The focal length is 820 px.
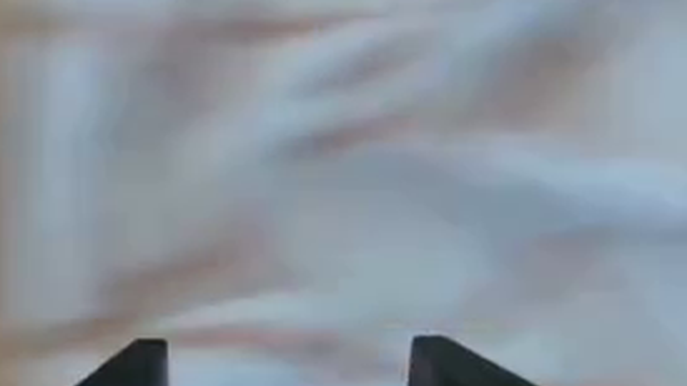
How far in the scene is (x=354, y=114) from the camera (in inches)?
7.62

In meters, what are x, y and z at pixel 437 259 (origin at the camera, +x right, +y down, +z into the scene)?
(0.021, 0.016, 0.196)

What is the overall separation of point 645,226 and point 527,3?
60 millimetres

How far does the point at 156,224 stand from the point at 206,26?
47mm

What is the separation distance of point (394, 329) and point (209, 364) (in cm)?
4.4

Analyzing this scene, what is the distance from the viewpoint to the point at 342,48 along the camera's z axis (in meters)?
0.19

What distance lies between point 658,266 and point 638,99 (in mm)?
41

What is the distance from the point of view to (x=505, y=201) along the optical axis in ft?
0.66

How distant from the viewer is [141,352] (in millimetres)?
95

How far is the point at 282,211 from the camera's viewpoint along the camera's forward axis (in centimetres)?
18.8

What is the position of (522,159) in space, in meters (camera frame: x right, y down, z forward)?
(0.041, -0.008, 0.202)

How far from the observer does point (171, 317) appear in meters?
0.18

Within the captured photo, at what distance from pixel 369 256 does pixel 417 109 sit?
36 mm

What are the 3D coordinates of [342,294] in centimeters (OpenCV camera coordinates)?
(-0.1, 2.4, 19.0)

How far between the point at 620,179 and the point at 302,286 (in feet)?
0.27

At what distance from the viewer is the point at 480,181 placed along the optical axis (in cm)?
19.9

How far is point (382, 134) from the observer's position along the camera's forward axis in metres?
0.20

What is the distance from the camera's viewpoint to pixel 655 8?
0.695ft
